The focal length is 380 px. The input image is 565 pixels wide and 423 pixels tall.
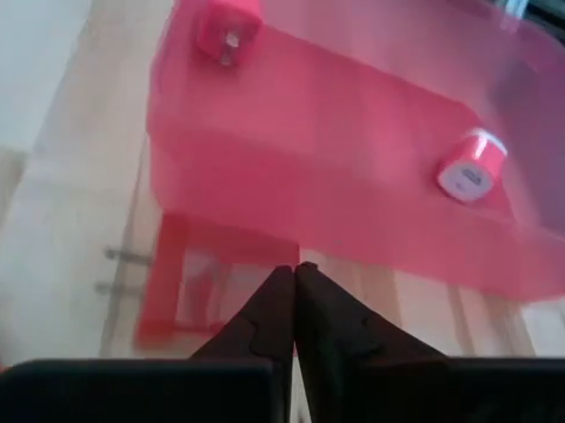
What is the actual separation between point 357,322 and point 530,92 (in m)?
0.296

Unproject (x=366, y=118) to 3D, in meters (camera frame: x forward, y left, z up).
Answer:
(0.262, -0.056, 0.063)

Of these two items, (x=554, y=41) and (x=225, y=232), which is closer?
(x=225, y=232)

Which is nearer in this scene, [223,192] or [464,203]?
[223,192]

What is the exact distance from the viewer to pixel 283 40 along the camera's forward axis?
26.7 centimetres

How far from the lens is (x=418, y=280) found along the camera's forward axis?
21.3cm

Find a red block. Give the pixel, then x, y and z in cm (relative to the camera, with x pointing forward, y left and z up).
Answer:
[199,282], at (15.7, 3.5, -3.0)

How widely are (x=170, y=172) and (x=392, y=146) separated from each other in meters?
0.163

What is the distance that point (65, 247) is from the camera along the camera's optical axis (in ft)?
0.473

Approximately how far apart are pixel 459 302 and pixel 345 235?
8.9 cm

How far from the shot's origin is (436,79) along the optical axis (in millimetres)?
306

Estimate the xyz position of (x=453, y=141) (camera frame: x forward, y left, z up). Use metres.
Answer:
(0.289, -0.126, 0.052)

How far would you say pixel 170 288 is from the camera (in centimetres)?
15.1

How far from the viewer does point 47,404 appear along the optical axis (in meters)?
0.034

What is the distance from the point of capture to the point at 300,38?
276 millimetres

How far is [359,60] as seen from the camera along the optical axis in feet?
0.956

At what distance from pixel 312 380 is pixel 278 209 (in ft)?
0.297

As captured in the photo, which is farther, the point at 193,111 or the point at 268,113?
the point at 268,113
